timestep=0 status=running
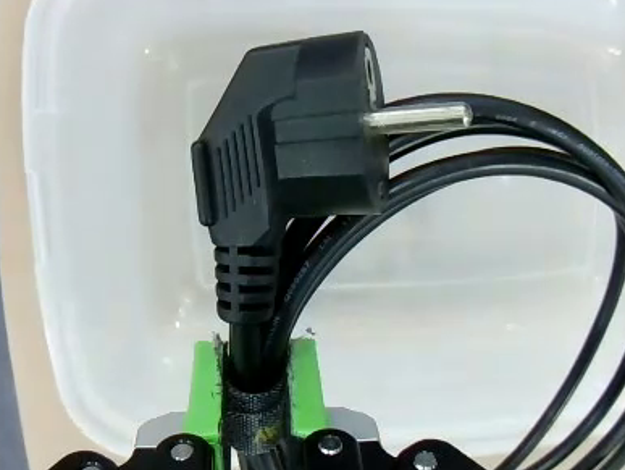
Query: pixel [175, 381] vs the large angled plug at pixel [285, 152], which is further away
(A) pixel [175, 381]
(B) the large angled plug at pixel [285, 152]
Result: A
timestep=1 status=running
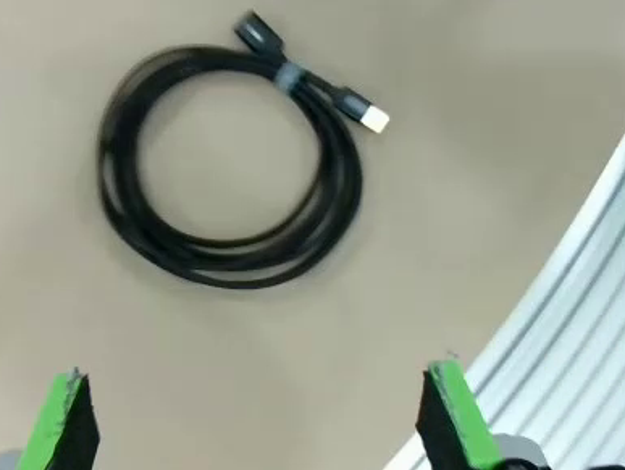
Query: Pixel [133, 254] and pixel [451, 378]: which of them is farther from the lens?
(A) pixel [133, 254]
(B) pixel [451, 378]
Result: A
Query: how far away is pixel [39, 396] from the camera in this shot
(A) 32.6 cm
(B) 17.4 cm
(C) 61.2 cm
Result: A
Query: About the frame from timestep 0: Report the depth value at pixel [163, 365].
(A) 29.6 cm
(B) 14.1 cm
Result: A
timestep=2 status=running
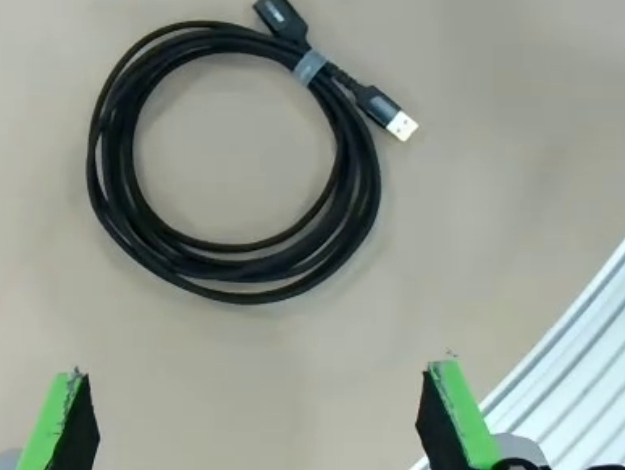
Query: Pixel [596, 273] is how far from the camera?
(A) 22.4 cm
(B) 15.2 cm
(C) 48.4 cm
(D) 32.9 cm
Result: D
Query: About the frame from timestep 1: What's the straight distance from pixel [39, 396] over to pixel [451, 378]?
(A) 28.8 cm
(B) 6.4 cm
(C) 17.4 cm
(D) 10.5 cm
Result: A
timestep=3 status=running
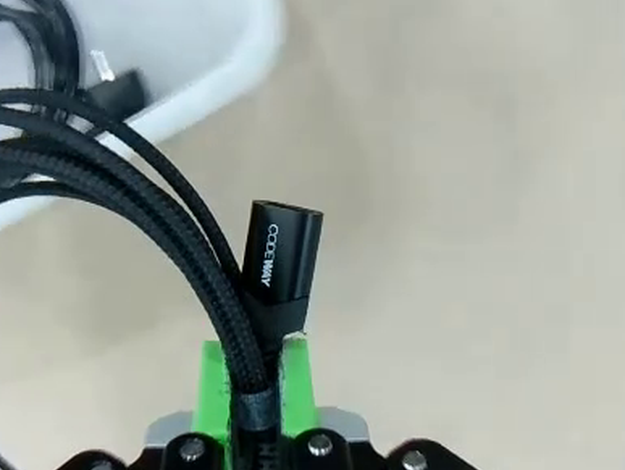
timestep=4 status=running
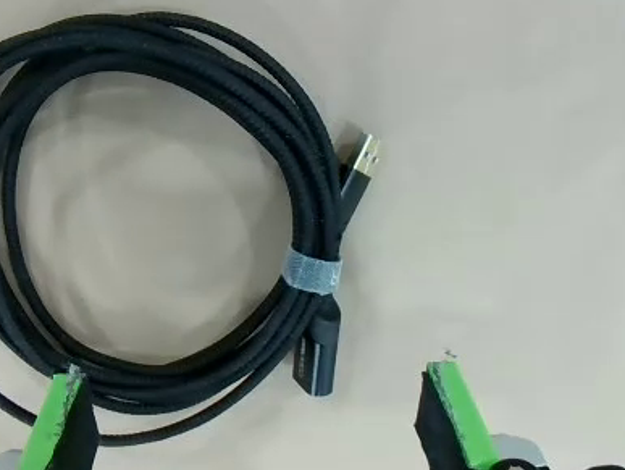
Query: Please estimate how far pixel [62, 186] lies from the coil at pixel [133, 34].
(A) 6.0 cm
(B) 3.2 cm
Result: A
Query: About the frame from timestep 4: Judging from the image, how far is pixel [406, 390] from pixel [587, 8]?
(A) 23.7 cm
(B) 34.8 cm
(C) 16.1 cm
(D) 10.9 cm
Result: C
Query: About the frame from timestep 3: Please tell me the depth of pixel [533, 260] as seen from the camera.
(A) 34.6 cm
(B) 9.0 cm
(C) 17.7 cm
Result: A
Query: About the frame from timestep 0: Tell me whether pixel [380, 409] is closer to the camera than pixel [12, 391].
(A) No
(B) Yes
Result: B
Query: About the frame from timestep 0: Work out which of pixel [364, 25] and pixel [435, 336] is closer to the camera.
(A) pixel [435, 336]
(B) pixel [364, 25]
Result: B
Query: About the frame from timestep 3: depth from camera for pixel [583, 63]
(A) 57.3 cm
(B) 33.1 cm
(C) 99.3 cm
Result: B
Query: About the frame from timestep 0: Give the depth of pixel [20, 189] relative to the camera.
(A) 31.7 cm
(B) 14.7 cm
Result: A
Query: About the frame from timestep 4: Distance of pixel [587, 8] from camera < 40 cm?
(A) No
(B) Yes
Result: B
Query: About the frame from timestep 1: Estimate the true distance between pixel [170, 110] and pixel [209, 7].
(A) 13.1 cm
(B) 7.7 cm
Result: B
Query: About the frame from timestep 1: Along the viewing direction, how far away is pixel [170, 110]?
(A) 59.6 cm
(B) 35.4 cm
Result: B
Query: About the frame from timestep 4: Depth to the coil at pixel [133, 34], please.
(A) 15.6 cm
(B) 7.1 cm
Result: A
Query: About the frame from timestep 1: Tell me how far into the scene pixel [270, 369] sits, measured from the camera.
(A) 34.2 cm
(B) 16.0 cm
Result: A
